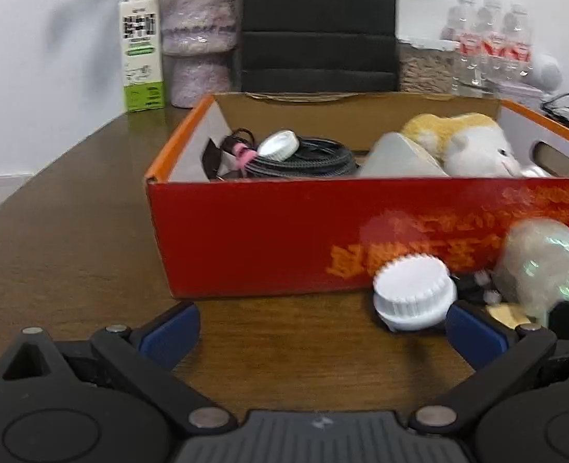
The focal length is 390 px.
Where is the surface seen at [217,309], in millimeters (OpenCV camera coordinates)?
(-38, 44, 213)

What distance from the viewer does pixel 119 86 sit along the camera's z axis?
73.7 centimetres

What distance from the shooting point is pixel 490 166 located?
0.267m

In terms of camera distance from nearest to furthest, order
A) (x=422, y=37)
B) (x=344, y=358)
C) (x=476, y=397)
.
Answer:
(x=476, y=397), (x=344, y=358), (x=422, y=37)

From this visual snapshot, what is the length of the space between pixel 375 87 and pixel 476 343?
1.898ft

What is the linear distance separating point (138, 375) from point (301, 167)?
216 millimetres

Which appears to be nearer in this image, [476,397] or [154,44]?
[476,397]

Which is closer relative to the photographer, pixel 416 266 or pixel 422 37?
pixel 416 266

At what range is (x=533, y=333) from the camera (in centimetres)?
8.7

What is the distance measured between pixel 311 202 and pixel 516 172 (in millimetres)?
192

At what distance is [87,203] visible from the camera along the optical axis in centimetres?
33.1

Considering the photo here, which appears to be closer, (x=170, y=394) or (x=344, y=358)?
(x=170, y=394)

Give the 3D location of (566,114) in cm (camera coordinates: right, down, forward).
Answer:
(56.0, -22.9, 59.9)

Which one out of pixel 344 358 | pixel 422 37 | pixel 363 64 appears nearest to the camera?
pixel 344 358

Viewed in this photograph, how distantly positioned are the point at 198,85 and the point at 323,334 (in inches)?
21.99

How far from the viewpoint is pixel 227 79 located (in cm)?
65.0

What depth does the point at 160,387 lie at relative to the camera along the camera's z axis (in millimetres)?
73

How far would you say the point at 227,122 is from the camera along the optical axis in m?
0.391

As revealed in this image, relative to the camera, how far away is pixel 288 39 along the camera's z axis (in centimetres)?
58.5

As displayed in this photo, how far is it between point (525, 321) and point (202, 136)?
0.829 ft

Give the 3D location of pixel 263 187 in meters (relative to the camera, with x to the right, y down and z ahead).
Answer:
(-0.010, -0.020, 0.177)

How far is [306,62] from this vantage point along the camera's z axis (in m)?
0.601

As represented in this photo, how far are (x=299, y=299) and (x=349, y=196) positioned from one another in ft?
0.230
